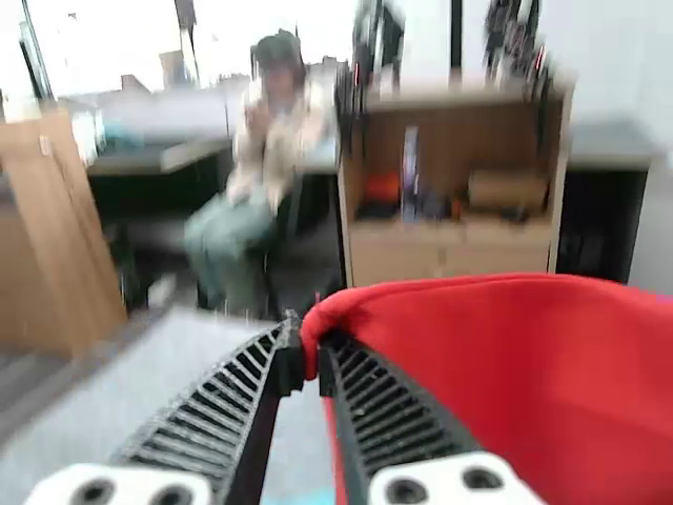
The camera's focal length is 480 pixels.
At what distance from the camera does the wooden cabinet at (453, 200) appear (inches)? about 51.1 in
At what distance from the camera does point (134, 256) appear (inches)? about 80.6 in
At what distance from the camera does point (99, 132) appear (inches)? about 77.9 in
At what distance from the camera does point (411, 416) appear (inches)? about 3.6 in
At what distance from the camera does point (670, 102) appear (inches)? about 51.0 in
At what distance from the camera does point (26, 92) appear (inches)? about 80.0 in
